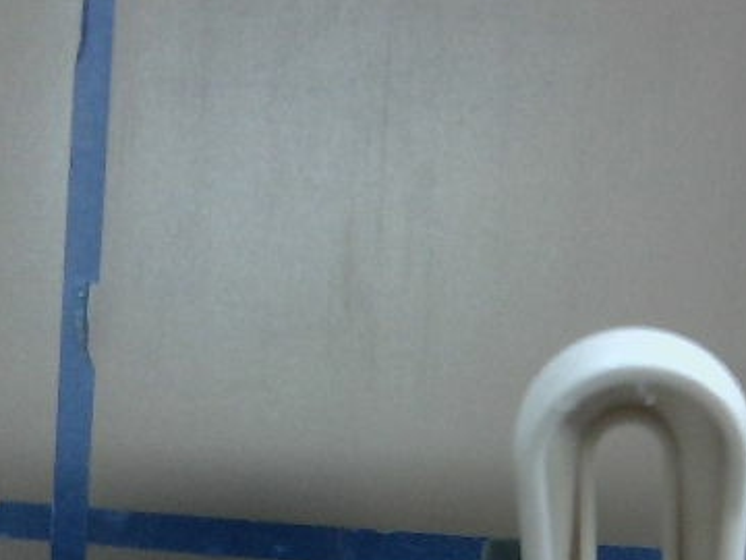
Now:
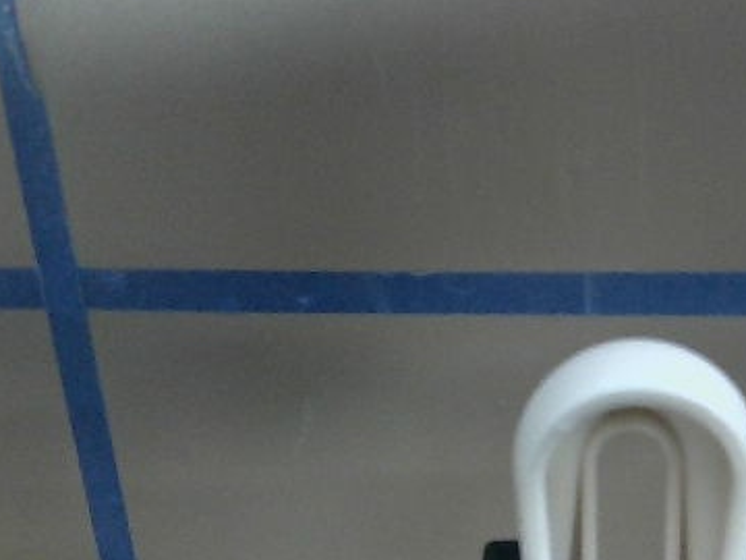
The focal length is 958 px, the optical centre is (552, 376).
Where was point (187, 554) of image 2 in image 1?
out of view
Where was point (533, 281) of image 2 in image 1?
[479, 543]
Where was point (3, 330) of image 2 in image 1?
[6, 558]
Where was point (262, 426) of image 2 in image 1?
out of view
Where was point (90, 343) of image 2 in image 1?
out of view
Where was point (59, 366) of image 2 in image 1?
out of view
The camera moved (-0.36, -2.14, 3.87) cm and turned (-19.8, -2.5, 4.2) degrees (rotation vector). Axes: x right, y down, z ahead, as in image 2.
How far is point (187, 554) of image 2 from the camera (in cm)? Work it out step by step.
Same point in image 1: out of view, so can't triangulate
Estimated depth ≈ 24.5 cm
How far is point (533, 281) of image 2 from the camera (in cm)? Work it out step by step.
Same point in image 1: (479, 543)
Lens distortion: small
With the camera's turn undone = (479, 543) rotated by (19.8, 2.5, -4.2) degrees = (521, 212)
Disparity in y = 212 − 281 = -69 px
Pixels from centre = 212 − 376 = -164 px
Depth = (focal length × move down − pixels from centre × move ahead) ÷ disparity = (958 × (-2.14) − (-164) × 3.87) ÷ (-69) = (-2050.12 − (-634.68)) ÷ (-69) = -1415.44 ÷ (-69) = 20.5 cm
